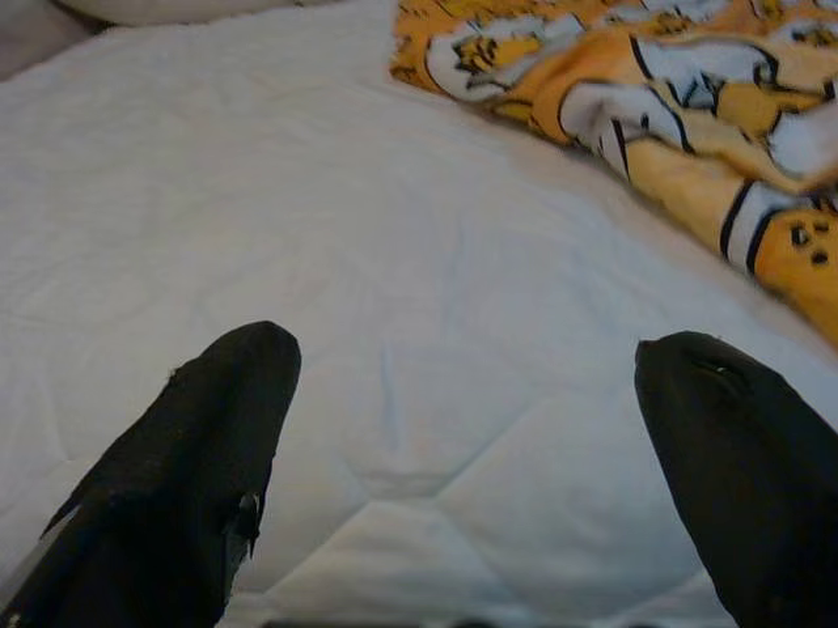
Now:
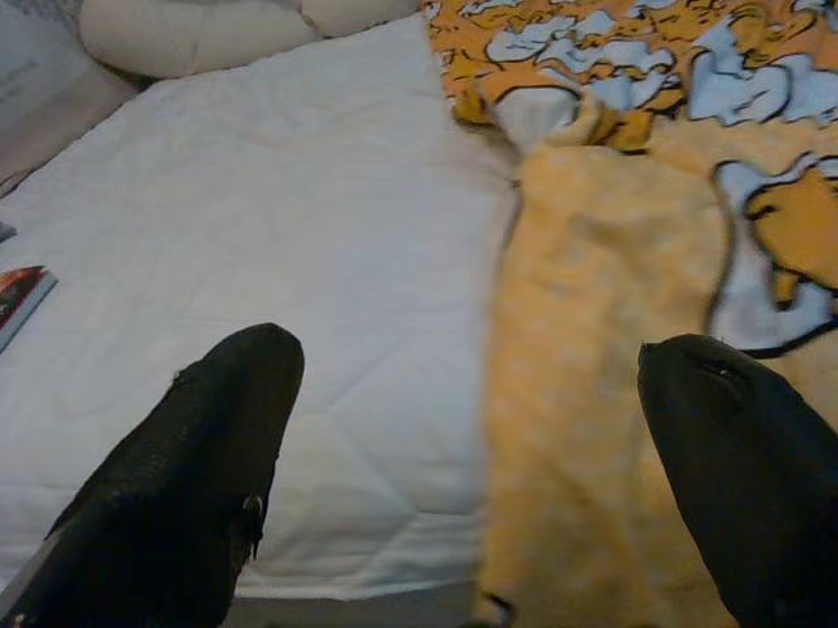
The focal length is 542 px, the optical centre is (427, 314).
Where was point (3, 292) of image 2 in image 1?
out of view
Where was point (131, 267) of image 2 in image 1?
out of view
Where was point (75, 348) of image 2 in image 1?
out of view
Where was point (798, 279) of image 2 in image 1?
hidden
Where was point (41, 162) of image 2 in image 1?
out of view
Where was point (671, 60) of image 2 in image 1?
hidden
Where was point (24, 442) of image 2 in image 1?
out of view
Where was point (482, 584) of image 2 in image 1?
out of view
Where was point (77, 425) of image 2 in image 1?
out of view
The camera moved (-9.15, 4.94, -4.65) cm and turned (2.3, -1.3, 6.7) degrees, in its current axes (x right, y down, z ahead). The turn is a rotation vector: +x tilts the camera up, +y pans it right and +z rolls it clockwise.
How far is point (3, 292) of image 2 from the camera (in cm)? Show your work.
Same point in image 1: out of view, so can't triangulate
Estimated depth ≈ 54.1 cm
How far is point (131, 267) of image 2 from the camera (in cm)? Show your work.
Same point in image 1: out of view, so can't triangulate
Estimated depth ≈ 55.6 cm
